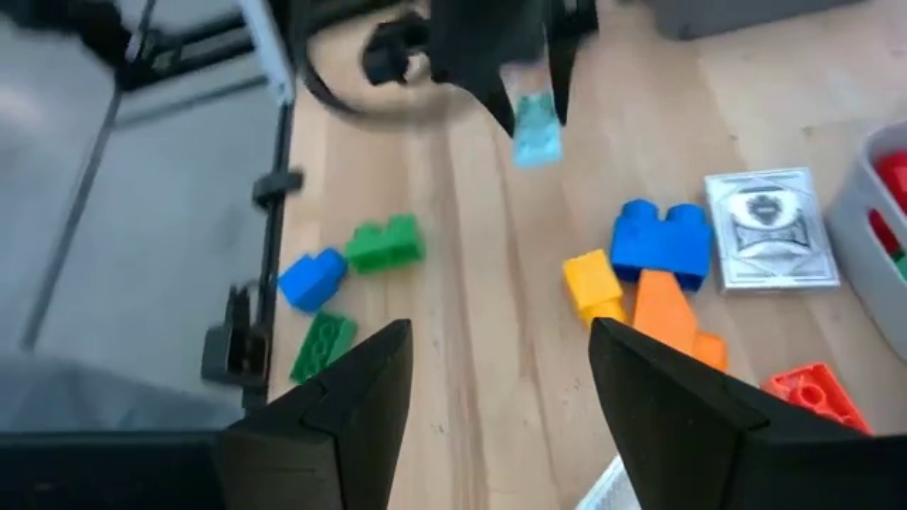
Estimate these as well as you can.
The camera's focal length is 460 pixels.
Reading the photo right to left like a line of Arabic text, do you come to the grey bin at (870, 271) after or before the photo's centre?
Before
If this photo were mirrored left-to-right, would the blue brick at (666, 245) then appear to the right of the green brick at (386, 248)?
No
If the green brick at (386, 248) is tapped gently on its left side as the camera sees it, so it shifts a bit, are the blue brick at (666, 245) and the green brick at (386, 248) closer together or further apart afterwards?
Closer together
